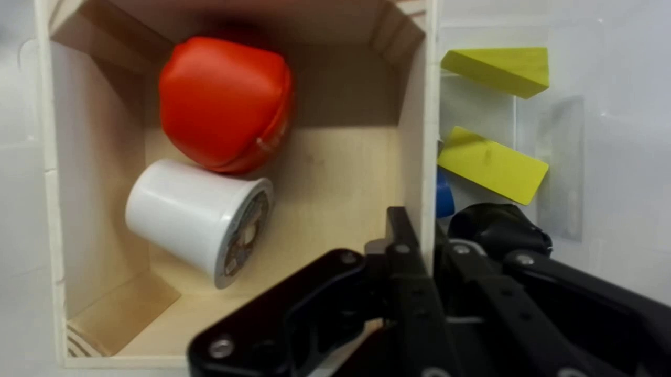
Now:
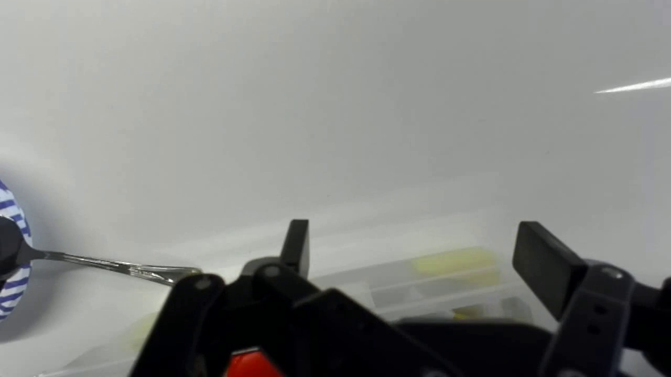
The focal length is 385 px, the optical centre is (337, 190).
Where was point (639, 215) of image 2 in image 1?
out of view
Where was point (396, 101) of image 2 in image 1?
out of view
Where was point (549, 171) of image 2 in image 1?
out of view
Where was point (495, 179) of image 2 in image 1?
out of view
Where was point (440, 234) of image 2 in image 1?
[481, 42]
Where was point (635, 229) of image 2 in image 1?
out of view
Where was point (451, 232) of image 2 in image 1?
[495, 42]
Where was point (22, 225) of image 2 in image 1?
out of view
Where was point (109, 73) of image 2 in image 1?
out of view
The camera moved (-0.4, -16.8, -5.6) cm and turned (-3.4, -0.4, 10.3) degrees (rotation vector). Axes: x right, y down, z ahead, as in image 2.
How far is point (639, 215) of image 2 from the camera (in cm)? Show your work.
In image 1: out of view, so can't triangulate
Depth ≈ 31.3 cm
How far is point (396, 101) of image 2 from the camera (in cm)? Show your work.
In image 1: out of view, so can't triangulate
Depth ≈ 29.0 cm
